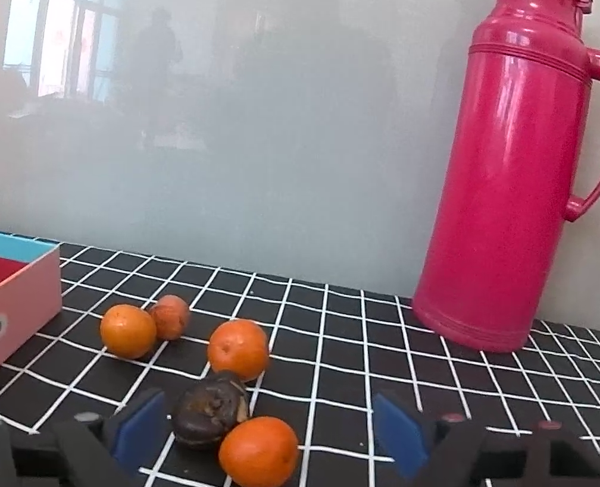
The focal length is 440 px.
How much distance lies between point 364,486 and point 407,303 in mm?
277

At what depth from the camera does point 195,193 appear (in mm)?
498

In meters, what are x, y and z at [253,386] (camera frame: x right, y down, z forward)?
(-0.032, 0.097, 0.292)

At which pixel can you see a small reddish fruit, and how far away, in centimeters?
[171, 316], 31.8 centimeters

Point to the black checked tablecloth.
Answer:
(521,423)

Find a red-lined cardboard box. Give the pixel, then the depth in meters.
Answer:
(3, 322), 0.248 meters

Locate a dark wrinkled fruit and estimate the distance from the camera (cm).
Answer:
(209, 415), 22.4 cm

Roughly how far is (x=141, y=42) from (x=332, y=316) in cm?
37.3

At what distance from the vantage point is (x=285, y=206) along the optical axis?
496mm

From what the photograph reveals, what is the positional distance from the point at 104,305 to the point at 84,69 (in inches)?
11.86

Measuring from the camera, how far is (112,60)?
0.46 m

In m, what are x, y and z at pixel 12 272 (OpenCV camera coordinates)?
(-0.248, 0.019, 0.326)

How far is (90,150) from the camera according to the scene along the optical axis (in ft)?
1.61

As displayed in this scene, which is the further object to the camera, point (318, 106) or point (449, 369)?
point (318, 106)

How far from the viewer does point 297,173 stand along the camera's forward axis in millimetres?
486

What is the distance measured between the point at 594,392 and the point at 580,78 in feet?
0.96

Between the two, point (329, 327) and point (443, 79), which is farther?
point (443, 79)

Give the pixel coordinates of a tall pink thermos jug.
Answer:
(515, 167)

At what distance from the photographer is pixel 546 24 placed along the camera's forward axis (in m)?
0.32

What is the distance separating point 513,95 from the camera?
347 mm

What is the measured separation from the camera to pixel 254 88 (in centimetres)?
46.3

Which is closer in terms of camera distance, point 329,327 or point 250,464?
point 250,464
